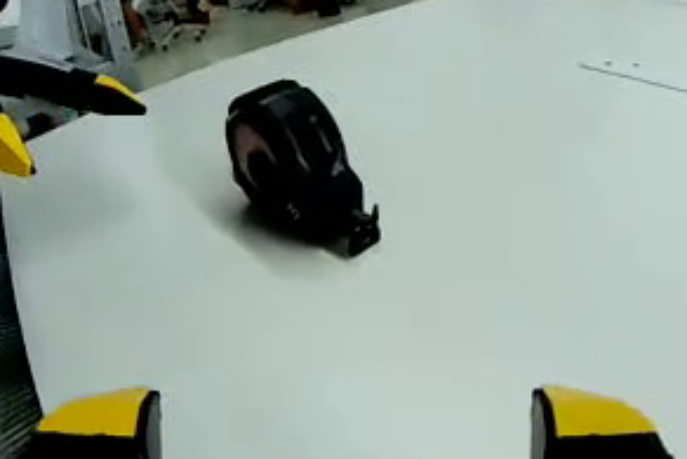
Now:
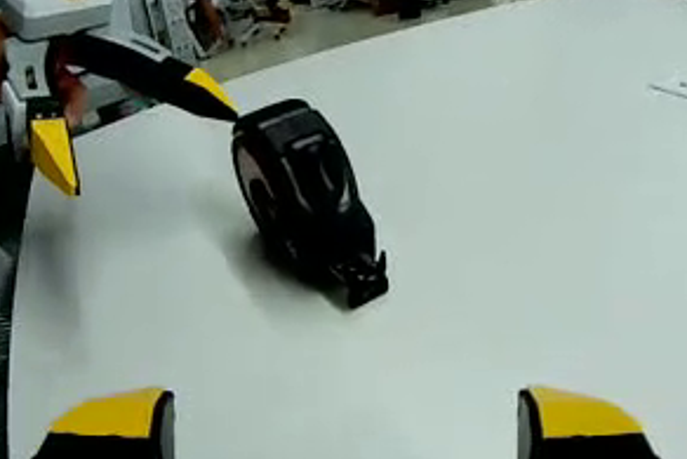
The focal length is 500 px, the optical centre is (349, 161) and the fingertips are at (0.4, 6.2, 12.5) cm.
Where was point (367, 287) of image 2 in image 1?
[365, 235]
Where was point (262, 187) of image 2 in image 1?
[262, 156]
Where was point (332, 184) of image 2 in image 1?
[331, 148]
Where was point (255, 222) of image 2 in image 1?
[246, 194]
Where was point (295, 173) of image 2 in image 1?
[297, 140]
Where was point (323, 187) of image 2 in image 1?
[323, 150]
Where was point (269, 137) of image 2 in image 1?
[272, 111]
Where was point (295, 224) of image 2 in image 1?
[295, 188]
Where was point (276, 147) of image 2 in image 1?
[279, 118]
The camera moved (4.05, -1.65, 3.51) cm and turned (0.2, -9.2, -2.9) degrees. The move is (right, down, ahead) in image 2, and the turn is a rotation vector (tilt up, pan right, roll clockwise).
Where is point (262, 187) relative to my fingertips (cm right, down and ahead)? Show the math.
Same point in image 1: (262, 156)
Lens distortion: small
Corrected for the turn = (262, 156) rotated by (-0.2, 9.2, 2.9) degrees = (343, 155)
Disparity in x = 343 - 262 = 81 px
Pixels from centre = 343 - 349 = -6 px
Depth = (focal length * move right - pixels from centre * move ahead) / disparity = (500 * 4.05 - (-6) * 3.51) / 81 = (2025 - (-21.06)) / 81 = 2046.06 / 81 = 25.3 cm
Right of the camera = (x - centre x) * depth / focal length = (262 - 349) * 25.3 / 500 = -4.4 cm
Down from the camera = (y - centre y) * depth / focal length = (187 - 161) * 25.3 / 500 = 1.3 cm
From the fingertips = (right, down, depth) - fingertips = (-4.4, 1.3, 25.3) - (0.4, 6.2, 12.5) = (-4.8, -4.9, 12.8) cm
Between the fingers? no
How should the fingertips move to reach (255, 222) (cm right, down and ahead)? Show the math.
Same point in image 1: (246, 194)
Lens distortion: small
Corrected for the turn = (246, 194) rotated by (-0.2, 9.2, 2.9) degrees = (326, 192)
Disparity in x = 326 - 255 = 71 px
Pixels from centre = 326 - 349 = -23 px
Depth = (focal length * move right - pixels from centre * move ahead) / disparity = (500 * 4.05 - (-23) * 3.51) / 71 = (2025 - (-80.73)) / 71 = 2105.73 / 71 = 29.7 cm
Right of the camera = (x - centre x) * depth / focal length = (255 - 349) * 29.7 / 500 = -5.6 cm
Down from the camera = (y - centre y) * depth / focal length = (222 - 161) * 29.7 / 500 = 3.6 cm
From the fingertips = (right, down, depth) - fingertips = (-5.6, 3.6, 29.7) - (0.4, 6.2, 12.5) = (-6.0, -2.6, 17.2) cm
Between the fingers? no
